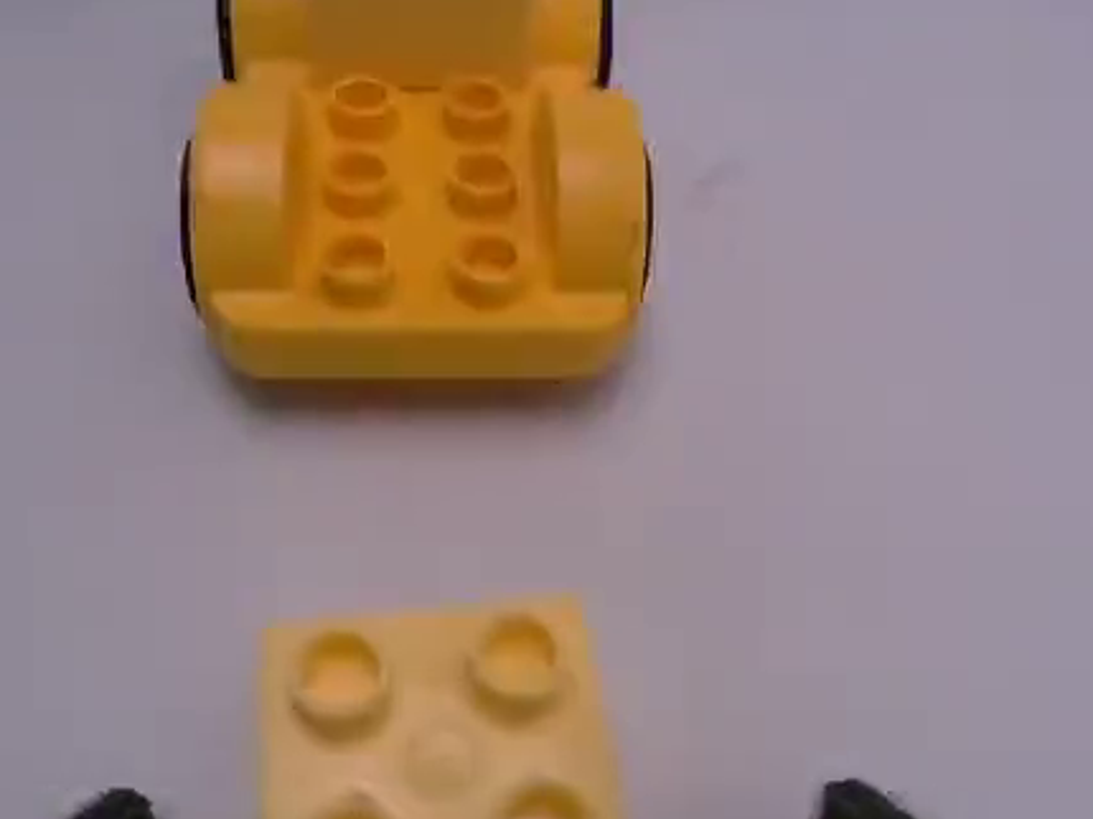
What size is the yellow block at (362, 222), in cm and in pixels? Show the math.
Physical span ≈ 5.6 cm
Endpoints: (189, 222), (649, 222)
Apparent span = 649 - 189 = 460 px
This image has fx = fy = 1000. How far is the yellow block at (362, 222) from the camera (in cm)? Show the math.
Distance from the camera = focal length · physical span / apparent span = 1000 · 5.6 / 460 = 12.2 cm
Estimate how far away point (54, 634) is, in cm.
11.8
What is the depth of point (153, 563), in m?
0.124
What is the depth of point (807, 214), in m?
0.167
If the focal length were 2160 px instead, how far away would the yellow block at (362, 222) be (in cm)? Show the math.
Distance from the camera = focal length · physical span / apparent span = 2160 · 5.6 / 460 = 26.3 cm
